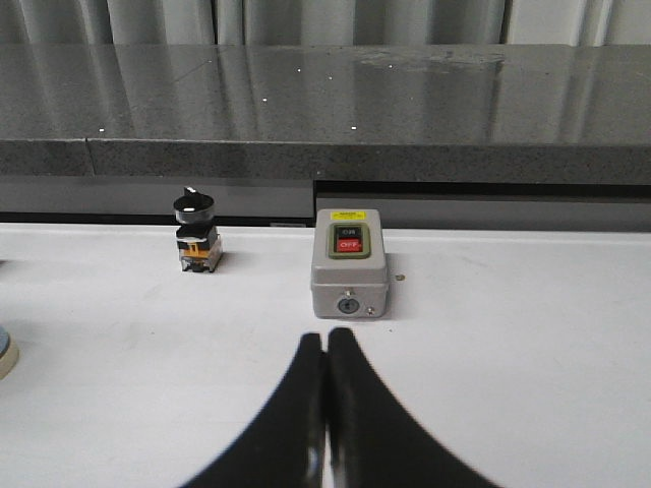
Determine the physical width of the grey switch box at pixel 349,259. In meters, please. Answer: About 0.055 meters across.
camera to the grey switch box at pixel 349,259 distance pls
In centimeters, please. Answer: 38.2 centimeters from the camera.
